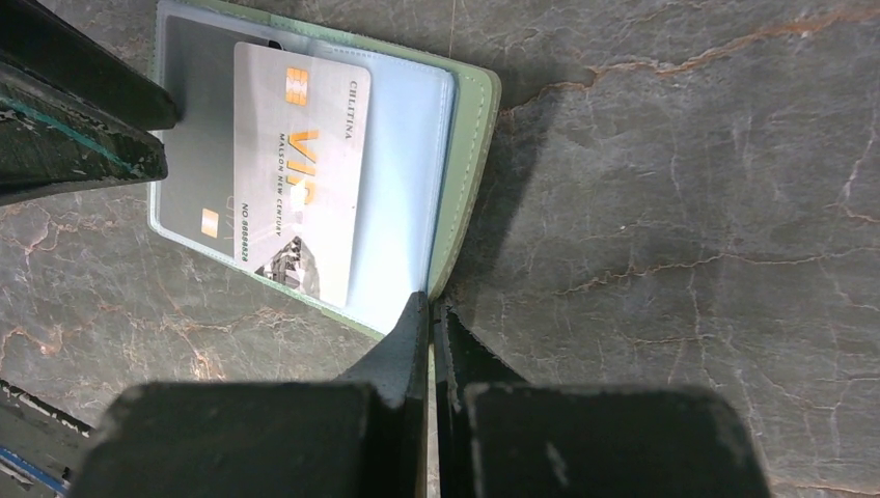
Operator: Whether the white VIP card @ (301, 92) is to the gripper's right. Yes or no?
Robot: no
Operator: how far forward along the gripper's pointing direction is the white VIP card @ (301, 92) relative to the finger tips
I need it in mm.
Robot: approx. 54 mm
